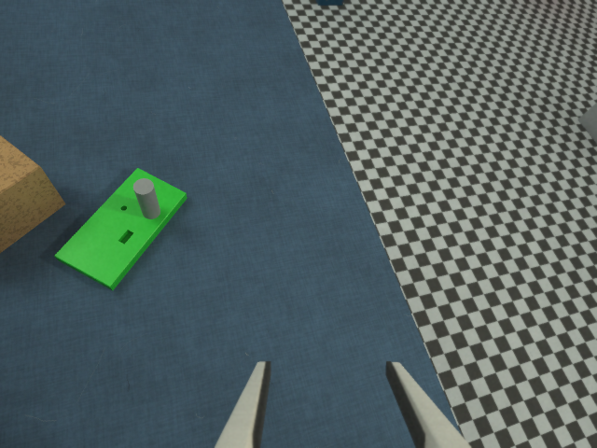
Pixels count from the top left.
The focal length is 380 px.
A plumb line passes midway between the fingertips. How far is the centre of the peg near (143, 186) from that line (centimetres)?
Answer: 16
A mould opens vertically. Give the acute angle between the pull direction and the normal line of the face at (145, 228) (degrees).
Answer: 0
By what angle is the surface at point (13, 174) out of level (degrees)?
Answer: 0
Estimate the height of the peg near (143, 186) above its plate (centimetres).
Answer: 3
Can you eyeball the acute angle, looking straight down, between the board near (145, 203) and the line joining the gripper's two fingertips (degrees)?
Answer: 64
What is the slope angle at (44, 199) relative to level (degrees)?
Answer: 90
